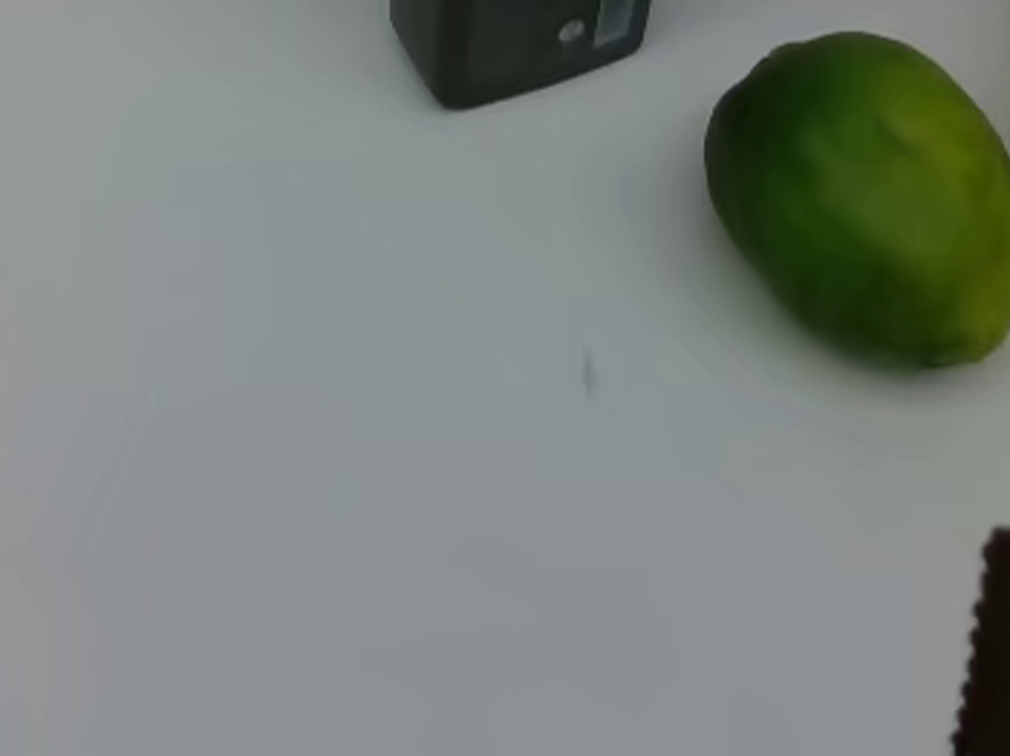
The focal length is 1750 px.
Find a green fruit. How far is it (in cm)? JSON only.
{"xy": [870, 200], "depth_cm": 32.9}
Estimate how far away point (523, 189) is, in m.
0.388
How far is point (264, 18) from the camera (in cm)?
42.3
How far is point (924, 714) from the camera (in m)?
0.311
